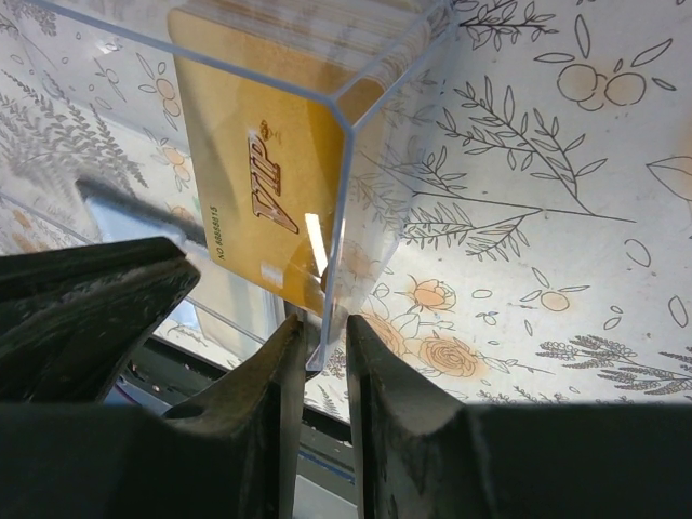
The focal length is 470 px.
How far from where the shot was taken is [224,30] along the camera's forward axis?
0.11 m

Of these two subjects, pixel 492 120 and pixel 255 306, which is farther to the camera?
pixel 255 306

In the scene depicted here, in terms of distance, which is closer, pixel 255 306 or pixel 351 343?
pixel 351 343

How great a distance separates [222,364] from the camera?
1.200 ft

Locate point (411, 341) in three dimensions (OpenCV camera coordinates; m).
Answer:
(0.030, 0.038, 0.221)

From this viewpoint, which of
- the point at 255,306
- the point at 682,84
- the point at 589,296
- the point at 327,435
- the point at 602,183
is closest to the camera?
the point at 682,84

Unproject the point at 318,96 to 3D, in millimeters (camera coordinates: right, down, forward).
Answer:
(-6, -34, 97)

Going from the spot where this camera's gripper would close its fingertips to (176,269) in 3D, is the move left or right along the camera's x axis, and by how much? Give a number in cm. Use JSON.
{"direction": "left", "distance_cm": 3.9}

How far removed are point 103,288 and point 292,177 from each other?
5.2 centimetres

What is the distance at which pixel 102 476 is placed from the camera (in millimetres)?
30

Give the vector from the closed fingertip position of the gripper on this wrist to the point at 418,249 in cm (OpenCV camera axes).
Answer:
(3.4, -2.4, 3.1)

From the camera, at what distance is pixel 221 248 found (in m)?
0.16

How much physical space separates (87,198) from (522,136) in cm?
26.4

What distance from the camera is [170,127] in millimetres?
202

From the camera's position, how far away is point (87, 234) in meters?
0.33

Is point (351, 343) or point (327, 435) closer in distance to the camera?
point (351, 343)

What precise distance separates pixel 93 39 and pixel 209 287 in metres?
0.14

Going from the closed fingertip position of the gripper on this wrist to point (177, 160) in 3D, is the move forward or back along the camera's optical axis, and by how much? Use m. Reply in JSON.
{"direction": "forward", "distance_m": 0.068}

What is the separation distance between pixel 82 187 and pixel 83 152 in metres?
0.04

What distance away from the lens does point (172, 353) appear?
41.0 centimetres

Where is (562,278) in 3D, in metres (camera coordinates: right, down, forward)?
(0.072, 0.006, 0.157)

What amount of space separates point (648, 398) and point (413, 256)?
100 mm

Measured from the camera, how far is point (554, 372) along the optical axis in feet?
0.62

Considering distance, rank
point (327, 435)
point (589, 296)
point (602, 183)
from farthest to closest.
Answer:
point (327, 435) → point (589, 296) → point (602, 183)

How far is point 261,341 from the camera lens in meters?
0.28

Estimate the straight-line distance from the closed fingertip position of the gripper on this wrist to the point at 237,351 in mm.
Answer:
190

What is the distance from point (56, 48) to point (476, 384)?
245 millimetres
